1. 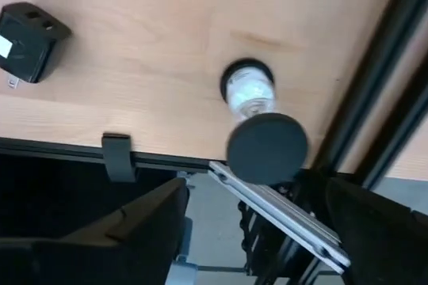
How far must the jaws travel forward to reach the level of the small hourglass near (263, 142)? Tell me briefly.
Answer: 4.1 cm from the fingertips.
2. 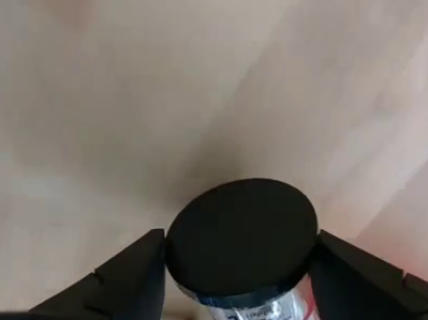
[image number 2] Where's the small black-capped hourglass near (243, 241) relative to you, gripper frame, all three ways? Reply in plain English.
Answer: 0.1 cm right, 0.5 cm up and 0.9 cm back to reach the small black-capped hourglass near (243, 241).
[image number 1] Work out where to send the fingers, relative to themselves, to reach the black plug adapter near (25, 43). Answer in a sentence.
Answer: The fingertips need to go 14.7 cm left, 5.9 cm up and 8.4 cm forward.
